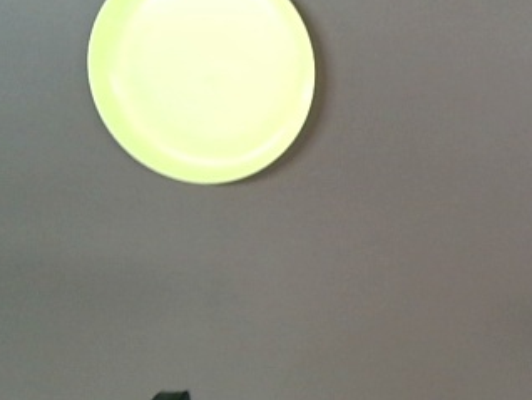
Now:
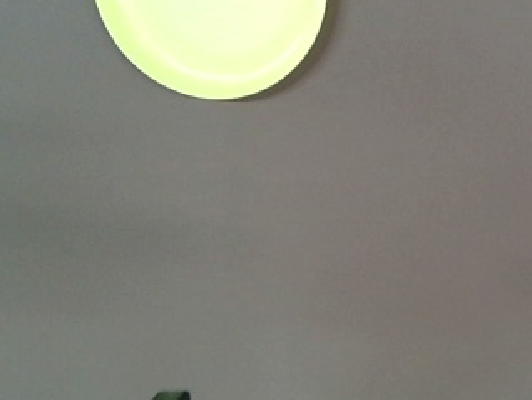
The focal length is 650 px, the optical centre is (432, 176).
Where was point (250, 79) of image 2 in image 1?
[238, 163]
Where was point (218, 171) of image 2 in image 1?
[204, 252]
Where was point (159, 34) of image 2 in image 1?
[151, 120]
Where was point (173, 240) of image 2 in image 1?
[156, 321]
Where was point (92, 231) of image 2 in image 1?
[75, 312]
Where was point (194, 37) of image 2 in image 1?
[185, 123]
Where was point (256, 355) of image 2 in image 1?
out of view
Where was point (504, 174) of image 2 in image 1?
[485, 255]
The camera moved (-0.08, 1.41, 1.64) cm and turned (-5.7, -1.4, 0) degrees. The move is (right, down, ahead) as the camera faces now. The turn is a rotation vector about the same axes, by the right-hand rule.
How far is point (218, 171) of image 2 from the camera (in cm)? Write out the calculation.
In image 1: (204, 252)
Lens distortion: small
Corrected for the turn = (204, 252) rotated by (5.7, 1.4, 0) degrees = (223, 187)
Shift in y = 187 − 171 = 16 px
Pixels from centre = 187 − 176 = 11 px
Depth = (focal length × move down − pixels from centre × move ahead) / shift = (650 × 1.41 − 11 × 1.64) / 16 = (916.5 − 18.04) / 16 = 898.46 / 16 = 56.2 cm
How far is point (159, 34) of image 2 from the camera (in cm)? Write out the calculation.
In image 1: (151, 120)
Lens distortion: small
Corrected for the turn = (151, 120) rotated by (5.7, 1.4, 0) degrees = (166, 55)
Shift in y = 55 − 34 = 21 px
Pixels from centre = 55 − 176 = -121 px
Depth = (focal length × move down − pixels from centre × move ahead) / shift = (650 × 1.41 − (-121) × 1.64) / 21 = (916.5 − (-198.44)) / 21 = 1114.94 / 21 = 53.1 cm
